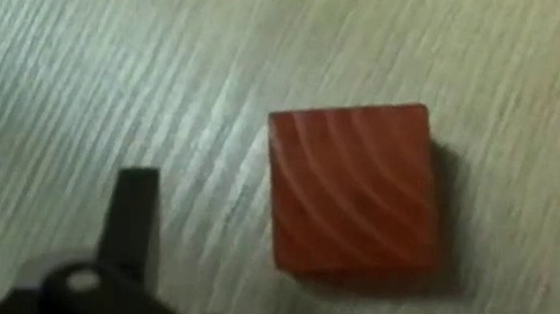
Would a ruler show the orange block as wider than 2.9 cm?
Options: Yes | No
Yes
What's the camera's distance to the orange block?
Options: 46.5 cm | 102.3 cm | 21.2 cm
21.2 cm
